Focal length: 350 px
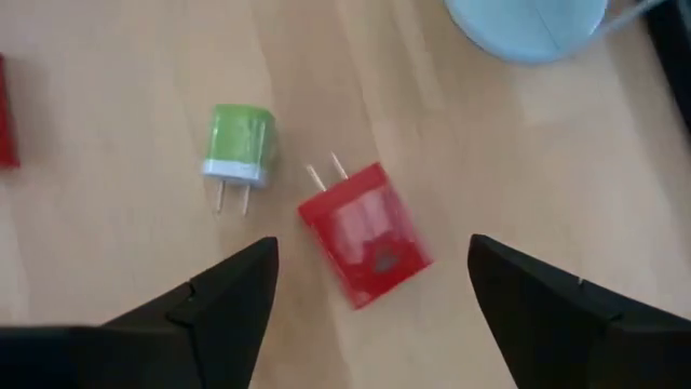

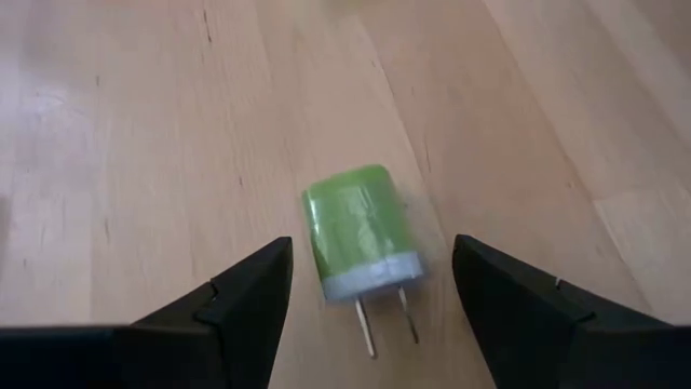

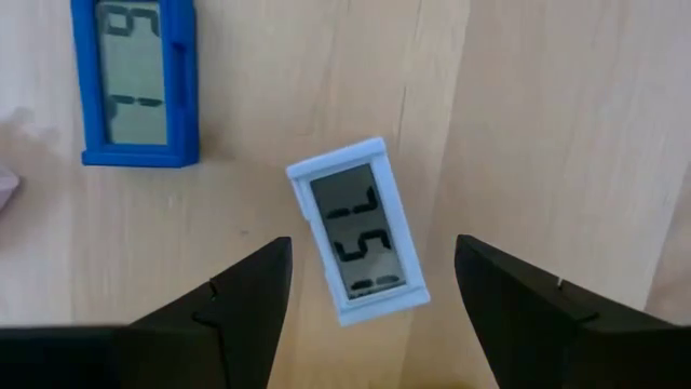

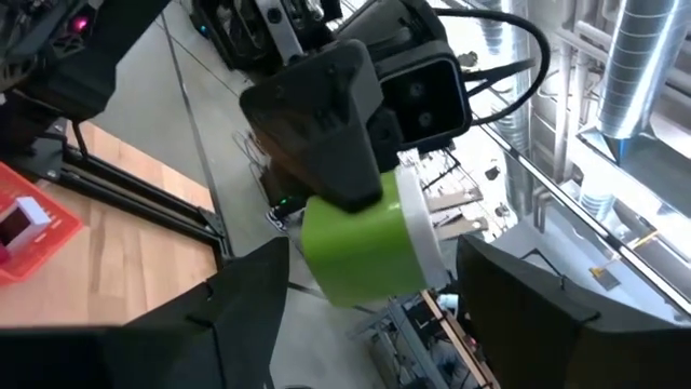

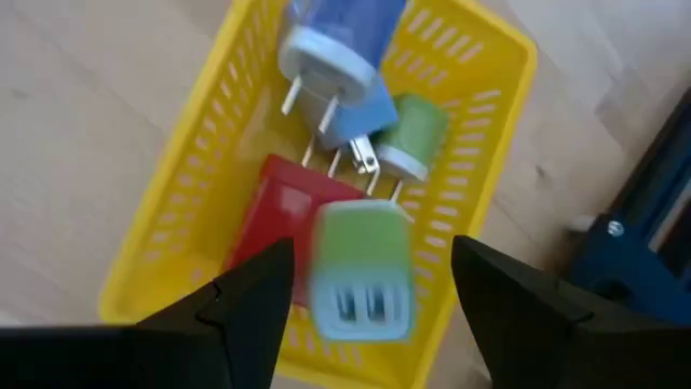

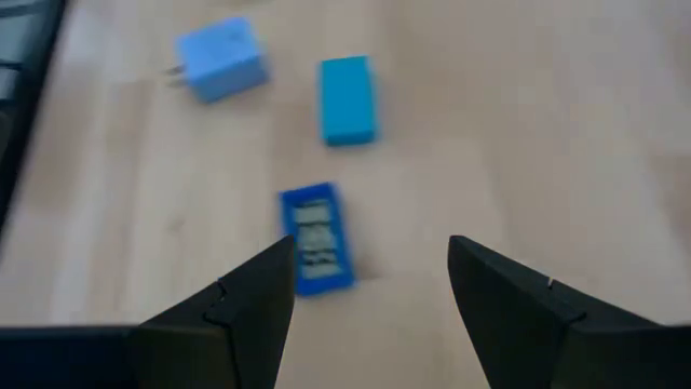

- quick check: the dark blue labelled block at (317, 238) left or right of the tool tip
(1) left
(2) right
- (1) left
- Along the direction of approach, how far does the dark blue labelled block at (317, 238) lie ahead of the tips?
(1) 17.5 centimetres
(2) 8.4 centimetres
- (2) 8.4 centimetres
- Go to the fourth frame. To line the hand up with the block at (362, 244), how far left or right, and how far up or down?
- Left by 0.5 centimetres; up by 0.6 centimetres.
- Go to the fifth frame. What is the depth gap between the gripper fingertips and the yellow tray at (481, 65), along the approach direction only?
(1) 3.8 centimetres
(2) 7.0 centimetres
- (2) 7.0 centimetres
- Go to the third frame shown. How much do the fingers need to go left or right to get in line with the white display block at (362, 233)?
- Left by 0.4 centimetres.
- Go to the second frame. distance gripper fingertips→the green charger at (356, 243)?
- 1.8 centimetres.
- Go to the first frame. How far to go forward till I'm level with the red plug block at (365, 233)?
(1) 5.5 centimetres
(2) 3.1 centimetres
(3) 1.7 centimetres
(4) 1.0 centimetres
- (1) 5.5 centimetres
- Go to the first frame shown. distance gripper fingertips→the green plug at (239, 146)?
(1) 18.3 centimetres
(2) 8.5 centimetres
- (2) 8.5 centimetres
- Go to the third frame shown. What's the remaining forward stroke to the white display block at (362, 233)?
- 1.6 centimetres.
